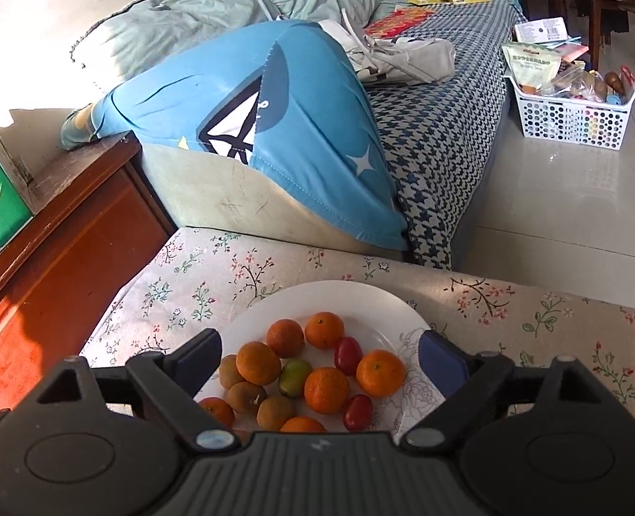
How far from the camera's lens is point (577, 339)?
0.206 metres

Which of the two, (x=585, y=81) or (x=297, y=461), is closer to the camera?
(x=297, y=461)

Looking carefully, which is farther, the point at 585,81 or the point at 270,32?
the point at 585,81

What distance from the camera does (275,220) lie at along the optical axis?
0.367 metres

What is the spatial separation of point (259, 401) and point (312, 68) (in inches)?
9.54

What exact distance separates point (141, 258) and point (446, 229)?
404mm

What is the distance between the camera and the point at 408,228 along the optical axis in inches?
14.29

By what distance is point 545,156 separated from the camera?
875 mm

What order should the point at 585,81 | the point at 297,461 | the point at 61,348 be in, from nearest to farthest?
1. the point at 297,461
2. the point at 61,348
3. the point at 585,81

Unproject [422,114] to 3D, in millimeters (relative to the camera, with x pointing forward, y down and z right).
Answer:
(448, -196, 144)

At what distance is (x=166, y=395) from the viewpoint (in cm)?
7.0

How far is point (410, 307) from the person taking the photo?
0.262 meters

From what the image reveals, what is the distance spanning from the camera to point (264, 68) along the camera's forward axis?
9.29 inches

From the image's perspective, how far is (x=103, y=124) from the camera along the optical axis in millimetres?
411

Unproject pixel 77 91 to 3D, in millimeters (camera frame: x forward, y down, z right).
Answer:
(542, -331, -485)

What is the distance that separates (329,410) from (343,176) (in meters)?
0.176

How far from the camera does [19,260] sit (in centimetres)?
29.3

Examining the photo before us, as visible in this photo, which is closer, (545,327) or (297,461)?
(297,461)

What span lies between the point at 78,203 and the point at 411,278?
0.371 meters

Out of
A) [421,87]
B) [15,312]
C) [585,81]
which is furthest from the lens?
[585,81]

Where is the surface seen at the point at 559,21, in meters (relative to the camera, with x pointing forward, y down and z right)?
(0.790, -0.790, 0.816)

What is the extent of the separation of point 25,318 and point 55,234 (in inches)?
4.32

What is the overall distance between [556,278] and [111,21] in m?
1.042
